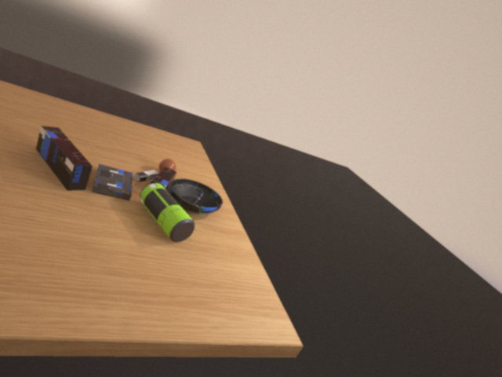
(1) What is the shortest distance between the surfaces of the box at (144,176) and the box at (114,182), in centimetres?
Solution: 0.8
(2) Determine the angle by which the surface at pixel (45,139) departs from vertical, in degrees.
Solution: 0
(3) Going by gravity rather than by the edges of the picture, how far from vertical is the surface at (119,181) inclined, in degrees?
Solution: 90
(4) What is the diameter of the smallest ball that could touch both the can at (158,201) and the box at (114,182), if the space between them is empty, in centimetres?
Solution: 1.7
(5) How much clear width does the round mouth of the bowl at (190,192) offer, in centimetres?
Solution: 12.0
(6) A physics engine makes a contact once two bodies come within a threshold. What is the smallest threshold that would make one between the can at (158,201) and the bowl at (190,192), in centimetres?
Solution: 2.3
